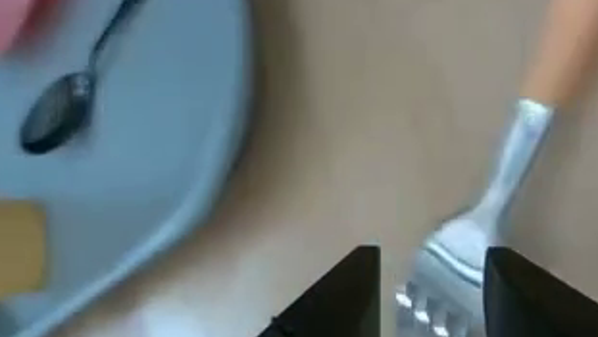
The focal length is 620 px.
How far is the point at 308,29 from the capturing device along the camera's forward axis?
214 mm

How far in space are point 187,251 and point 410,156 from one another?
0.127m

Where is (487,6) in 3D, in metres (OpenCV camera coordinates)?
(0.050, -0.042, 0.159)

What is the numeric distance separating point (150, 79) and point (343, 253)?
142 mm

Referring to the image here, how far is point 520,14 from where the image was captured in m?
0.152

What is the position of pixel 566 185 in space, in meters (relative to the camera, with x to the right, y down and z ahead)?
(0.063, 0.004, 0.141)

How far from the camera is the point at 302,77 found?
0.216 meters

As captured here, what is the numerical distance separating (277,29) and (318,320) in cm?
16.5

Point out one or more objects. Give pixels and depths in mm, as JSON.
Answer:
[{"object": "fork", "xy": [568, 35], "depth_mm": 131}]

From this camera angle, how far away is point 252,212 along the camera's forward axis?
0.235 meters

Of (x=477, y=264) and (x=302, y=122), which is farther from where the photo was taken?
(x=302, y=122)

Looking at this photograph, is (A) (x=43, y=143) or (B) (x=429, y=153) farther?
(A) (x=43, y=143)

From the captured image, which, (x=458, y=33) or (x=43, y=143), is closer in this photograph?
(x=458, y=33)

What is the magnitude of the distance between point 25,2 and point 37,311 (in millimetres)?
190

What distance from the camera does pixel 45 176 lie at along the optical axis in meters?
0.395

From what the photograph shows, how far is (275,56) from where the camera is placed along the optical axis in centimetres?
22.7

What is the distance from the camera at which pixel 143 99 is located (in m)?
0.300

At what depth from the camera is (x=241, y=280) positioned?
0.240 m
